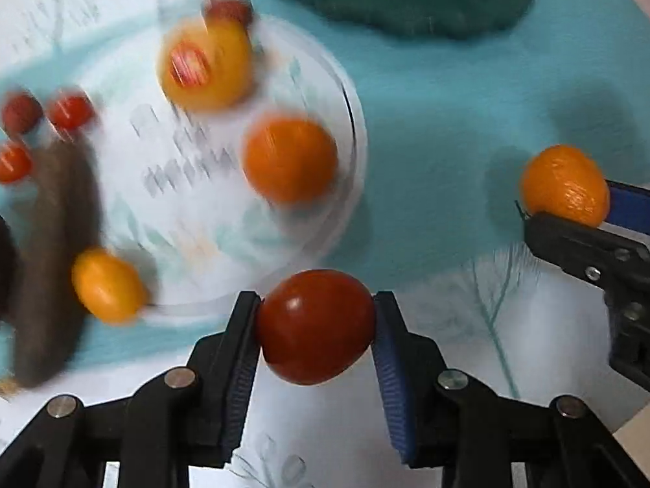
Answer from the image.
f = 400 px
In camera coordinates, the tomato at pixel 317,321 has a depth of 4 inches.
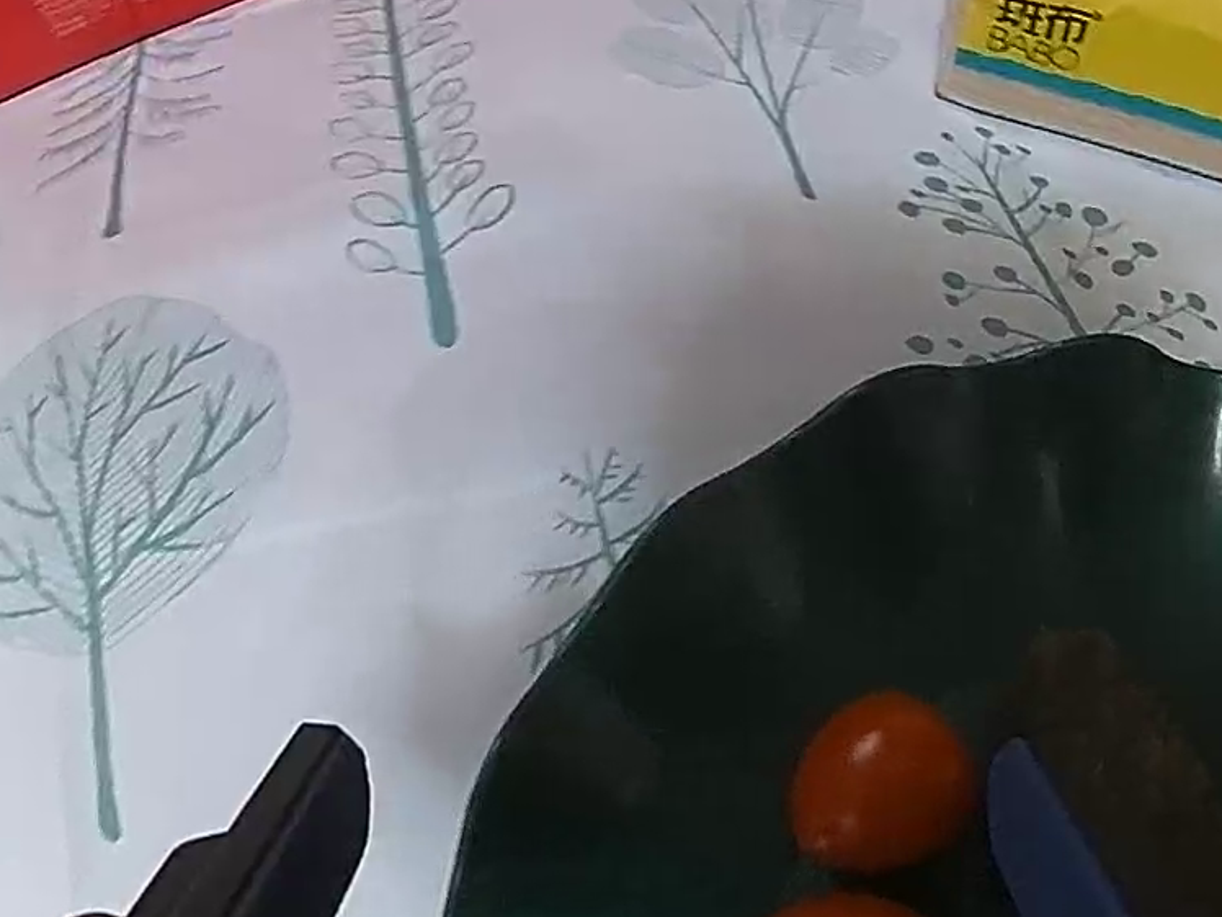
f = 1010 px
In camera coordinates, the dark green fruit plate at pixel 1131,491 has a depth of 7 inches.
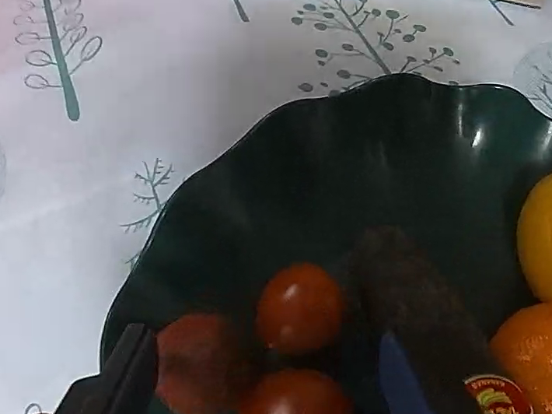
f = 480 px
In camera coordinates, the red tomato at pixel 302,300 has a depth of 6 inches.
